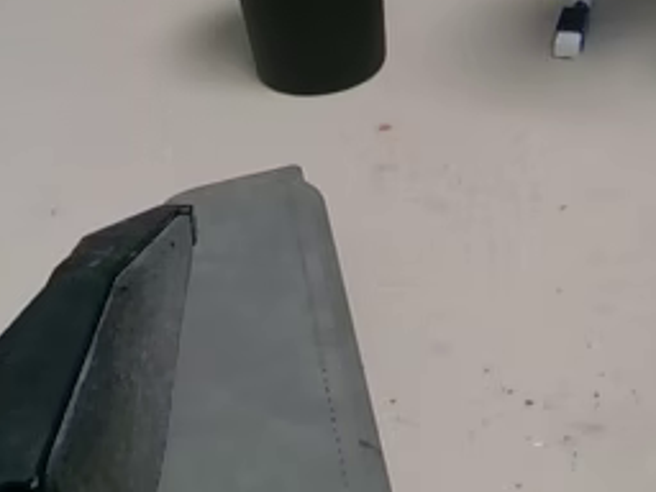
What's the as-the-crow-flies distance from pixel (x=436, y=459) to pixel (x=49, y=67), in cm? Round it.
31 cm
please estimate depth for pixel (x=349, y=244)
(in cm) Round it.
35 cm
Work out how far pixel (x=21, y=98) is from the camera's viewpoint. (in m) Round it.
0.47 m
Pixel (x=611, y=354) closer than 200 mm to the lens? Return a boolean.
False
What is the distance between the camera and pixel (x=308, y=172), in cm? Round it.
39 cm
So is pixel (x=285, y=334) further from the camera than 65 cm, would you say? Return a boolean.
False
